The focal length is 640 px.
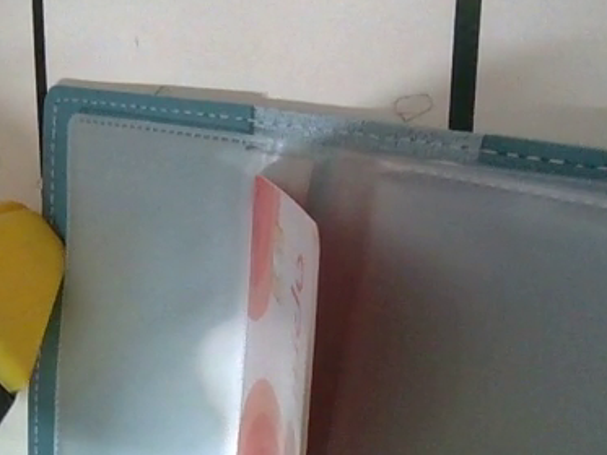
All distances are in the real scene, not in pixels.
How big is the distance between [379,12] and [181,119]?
4.5 centimetres

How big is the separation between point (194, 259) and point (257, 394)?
0.108 feet

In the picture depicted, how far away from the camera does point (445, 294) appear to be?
0.106 m

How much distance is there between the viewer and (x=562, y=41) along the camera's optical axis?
0.095 meters

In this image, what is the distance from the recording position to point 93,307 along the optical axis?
149mm

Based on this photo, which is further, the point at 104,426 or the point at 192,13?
the point at 104,426

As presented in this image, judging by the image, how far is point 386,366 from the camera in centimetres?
11.0

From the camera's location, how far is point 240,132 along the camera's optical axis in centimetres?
12.4

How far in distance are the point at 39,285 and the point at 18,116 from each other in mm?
46

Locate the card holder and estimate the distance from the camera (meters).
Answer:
(544, 374), 0.099 meters

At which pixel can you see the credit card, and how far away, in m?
(280, 356), 0.102 m

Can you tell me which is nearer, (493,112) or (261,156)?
(493,112)

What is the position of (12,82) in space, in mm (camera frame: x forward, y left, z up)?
(157, 71, 35)

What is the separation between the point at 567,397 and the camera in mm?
97

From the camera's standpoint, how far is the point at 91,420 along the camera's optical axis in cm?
15.3

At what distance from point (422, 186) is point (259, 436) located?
0.170 ft

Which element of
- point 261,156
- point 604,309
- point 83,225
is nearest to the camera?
point 604,309

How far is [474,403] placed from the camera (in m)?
0.103

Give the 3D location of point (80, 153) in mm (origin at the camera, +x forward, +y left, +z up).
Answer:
(147, 51, 17)
